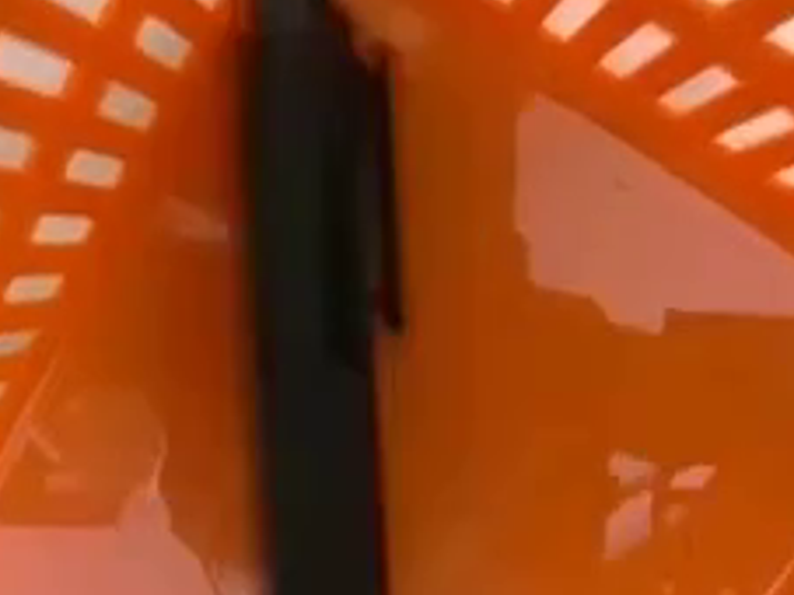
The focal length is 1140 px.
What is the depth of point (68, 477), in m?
0.139
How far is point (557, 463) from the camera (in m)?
0.133
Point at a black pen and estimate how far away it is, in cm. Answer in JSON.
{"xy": [313, 432], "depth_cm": 12.1}
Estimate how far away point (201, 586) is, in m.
0.141
